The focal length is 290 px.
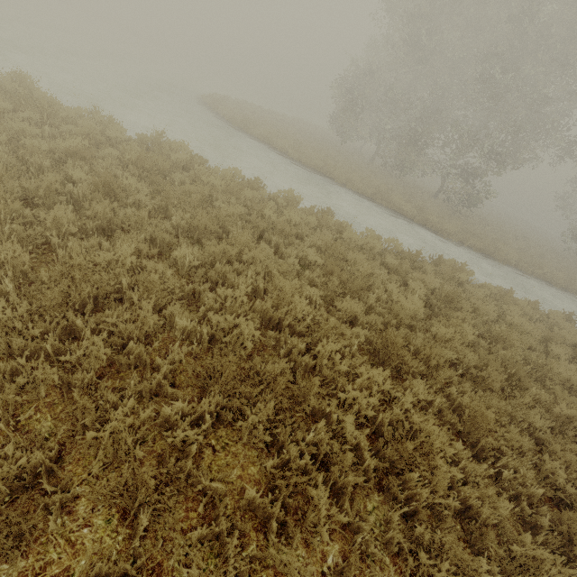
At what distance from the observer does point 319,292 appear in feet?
18.9

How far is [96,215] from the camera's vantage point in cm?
499

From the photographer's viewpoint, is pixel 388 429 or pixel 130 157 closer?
pixel 388 429

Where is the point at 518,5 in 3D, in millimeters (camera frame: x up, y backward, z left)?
(16394, -16734, -13361)

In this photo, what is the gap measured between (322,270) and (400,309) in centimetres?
192

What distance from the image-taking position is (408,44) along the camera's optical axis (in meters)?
19.0

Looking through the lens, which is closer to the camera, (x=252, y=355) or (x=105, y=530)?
(x=105, y=530)

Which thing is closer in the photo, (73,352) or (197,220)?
(73,352)

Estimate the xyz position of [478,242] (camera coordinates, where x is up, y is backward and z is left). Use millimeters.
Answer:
(2564, -16250, -10689)

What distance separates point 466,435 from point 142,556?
446 centimetres

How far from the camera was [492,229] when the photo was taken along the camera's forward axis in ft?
73.4

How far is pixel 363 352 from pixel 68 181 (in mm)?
6609

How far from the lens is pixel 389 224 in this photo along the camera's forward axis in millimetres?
14148

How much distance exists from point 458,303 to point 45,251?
8.84m

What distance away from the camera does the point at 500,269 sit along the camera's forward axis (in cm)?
1531

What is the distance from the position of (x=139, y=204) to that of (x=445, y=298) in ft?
25.1

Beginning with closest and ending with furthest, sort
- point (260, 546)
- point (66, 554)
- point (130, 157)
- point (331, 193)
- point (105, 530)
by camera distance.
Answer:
point (66, 554)
point (105, 530)
point (260, 546)
point (130, 157)
point (331, 193)

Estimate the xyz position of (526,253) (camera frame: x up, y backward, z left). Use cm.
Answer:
(219, -1819, -1498)

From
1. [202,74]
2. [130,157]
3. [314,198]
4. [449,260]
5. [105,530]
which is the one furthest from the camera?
[202,74]

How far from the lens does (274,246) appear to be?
701 centimetres

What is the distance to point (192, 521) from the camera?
2518 mm

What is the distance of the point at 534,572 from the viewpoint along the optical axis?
2.95 metres
